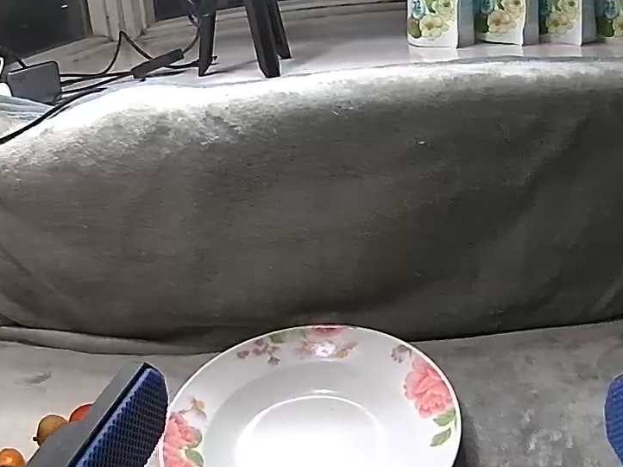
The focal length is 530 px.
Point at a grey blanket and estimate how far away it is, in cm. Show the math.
Pixel: (462, 198)
Edges: (307, 75), (323, 319)
Size in the image = √((323 − 307)² + (319 − 75)²) = 245 px
Actual size ≈ 17.5 cm
Depth = focal length × actual size ÷ size in the image = 530 × 17.5 ÷ 245 = 37.9 cm
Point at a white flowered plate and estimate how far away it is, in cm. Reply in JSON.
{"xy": [309, 439], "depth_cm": 31.0}
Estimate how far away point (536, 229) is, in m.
0.358
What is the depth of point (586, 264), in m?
0.367
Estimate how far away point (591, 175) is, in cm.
33.9
